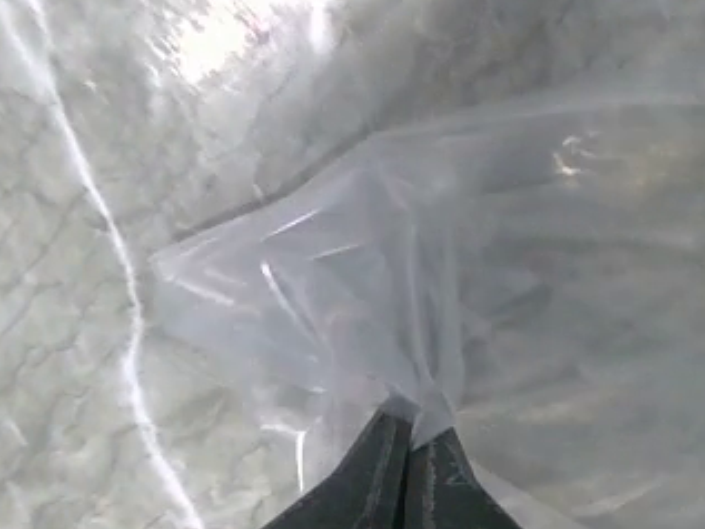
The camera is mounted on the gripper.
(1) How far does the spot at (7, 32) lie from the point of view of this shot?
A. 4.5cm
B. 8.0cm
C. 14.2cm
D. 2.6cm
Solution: C.
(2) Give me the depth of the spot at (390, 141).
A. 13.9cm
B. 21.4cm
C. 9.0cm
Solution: A.
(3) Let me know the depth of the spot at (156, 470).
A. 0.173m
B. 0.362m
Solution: A.
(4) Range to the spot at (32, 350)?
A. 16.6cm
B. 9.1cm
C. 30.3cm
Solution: A.
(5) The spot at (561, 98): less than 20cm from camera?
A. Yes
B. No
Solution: A.
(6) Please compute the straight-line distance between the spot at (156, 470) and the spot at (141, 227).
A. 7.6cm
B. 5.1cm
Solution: B.
